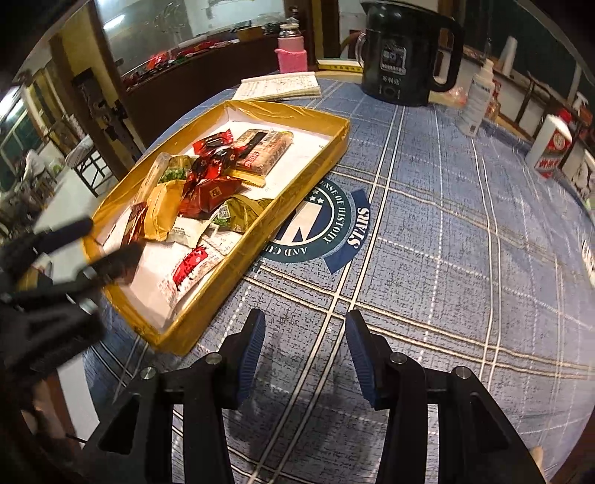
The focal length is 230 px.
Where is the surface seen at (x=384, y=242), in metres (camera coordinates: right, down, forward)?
(0.079, -0.013, 0.212)

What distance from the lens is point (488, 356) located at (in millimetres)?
147

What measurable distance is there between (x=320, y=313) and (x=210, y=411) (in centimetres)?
13.7

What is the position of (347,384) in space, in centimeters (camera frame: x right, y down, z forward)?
(3.3, 9.8, 15.4)

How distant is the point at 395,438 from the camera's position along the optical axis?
42 millimetres

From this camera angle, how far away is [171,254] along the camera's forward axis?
0.707 feet

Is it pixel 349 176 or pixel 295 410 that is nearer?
pixel 295 410

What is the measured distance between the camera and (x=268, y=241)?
218mm

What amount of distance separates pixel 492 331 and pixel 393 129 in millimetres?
327

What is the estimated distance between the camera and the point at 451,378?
6.2cm

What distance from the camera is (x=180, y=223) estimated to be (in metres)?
0.21

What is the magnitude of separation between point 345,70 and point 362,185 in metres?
0.63

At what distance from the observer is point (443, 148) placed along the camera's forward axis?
292 millimetres

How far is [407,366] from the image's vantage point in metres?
0.07

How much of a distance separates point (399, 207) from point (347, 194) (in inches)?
2.37

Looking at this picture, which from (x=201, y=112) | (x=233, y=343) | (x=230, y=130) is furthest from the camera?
(x=201, y=112)

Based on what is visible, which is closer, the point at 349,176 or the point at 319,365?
the point at 319,365
